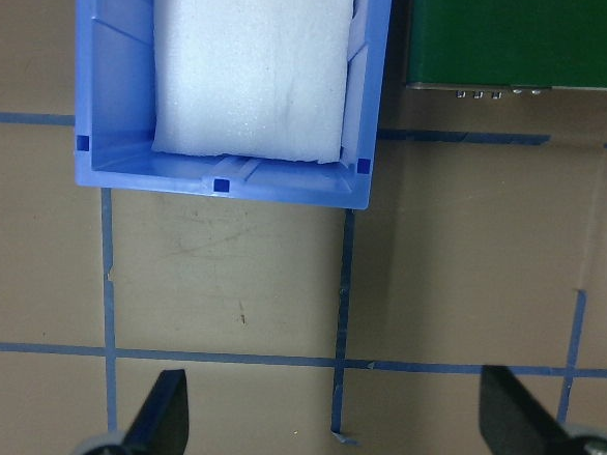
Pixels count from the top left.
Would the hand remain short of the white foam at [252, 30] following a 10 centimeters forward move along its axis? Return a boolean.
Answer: true
